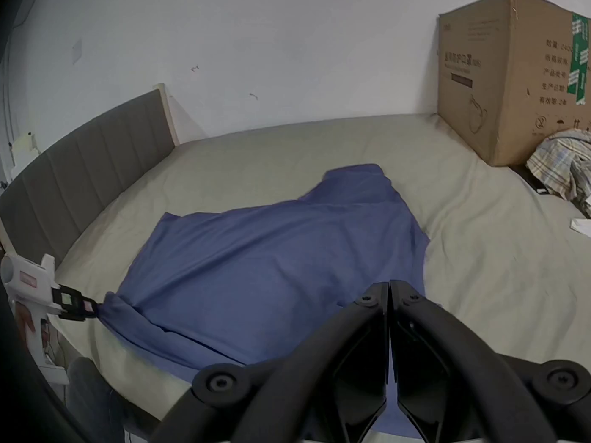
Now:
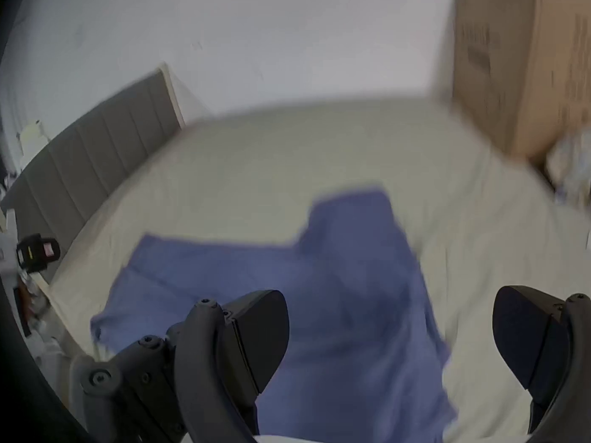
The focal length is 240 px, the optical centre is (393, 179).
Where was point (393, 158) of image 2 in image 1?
[387, 168]
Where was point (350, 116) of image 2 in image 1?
[344, 134]
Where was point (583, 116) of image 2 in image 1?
[558, 121]
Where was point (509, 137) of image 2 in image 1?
[491, 149]
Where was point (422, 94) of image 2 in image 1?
[410, 114]
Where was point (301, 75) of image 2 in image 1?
[297, 97]
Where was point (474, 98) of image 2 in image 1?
[458, 113]
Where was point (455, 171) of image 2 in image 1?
[444, 176]
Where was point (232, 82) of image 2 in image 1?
[230, 102]
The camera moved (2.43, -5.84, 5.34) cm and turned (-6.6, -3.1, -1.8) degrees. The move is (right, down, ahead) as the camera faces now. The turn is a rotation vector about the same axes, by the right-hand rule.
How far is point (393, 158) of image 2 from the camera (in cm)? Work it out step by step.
In image 1: (387, 168)
Lens distortion: small
Corrected for the turn = (387, 168) rotated by (6.6, 3.1, 1.8) degrees = (401, 140)
Parallax in y = 140 − 158 = -18 px
Pixels from centre = 140 − 179 = -39 px
Depth = (focal length × move down − pixels from centre × move ahead) ÷ parallax = (240 × (-5.84) − (-39) × 5.34) ÷ (-18) = (-1401.6 − (-208.26)) ÷ (-18) = -1193.34 ÷ (-18) = 66.3 cm
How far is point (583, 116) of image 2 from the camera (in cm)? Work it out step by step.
In image 1: (558, 121)
Lens distortion: too large to triangulate
Estimated depth ≈ 51.9 cm
